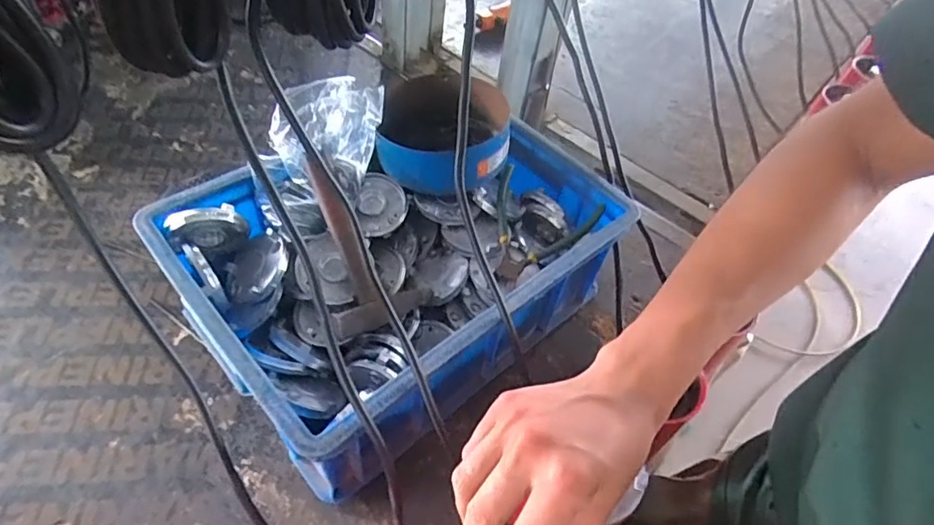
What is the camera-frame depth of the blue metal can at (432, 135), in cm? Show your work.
Opposite edges: (376, 135), (510, 135)
Real size parallel to the image plane ≈ 14.5 cm
Size in the image = 510 − 376 = 134 px
Focal length ≈ 540 px
Depth = focal length × real size / size in the image = 540 × 14.5 / 134 = 58.4 cm
